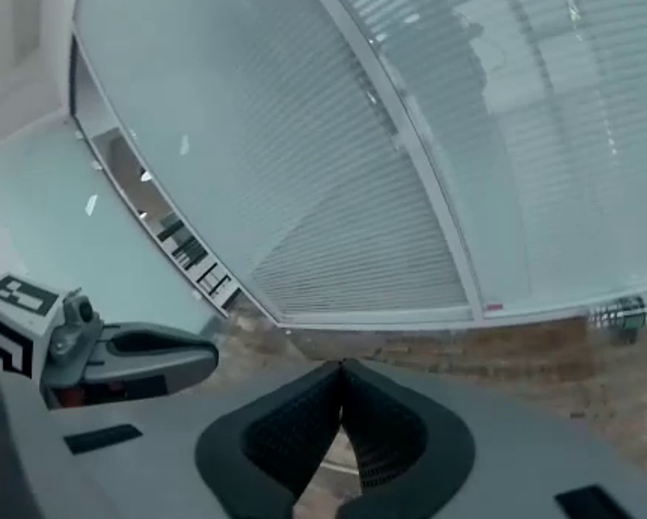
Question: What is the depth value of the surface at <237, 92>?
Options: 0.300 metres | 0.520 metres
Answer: 0.520 metres

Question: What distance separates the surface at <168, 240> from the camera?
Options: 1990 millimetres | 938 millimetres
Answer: 1990 millimetres

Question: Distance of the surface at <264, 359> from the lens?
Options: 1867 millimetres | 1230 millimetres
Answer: 1230 millimetres

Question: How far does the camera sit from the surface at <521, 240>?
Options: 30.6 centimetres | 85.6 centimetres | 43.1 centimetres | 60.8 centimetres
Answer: 43.1 centimetres

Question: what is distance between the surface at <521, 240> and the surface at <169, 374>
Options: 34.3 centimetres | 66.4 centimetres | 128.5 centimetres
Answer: 66.4 centimetres

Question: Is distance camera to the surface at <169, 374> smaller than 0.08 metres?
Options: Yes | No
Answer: No

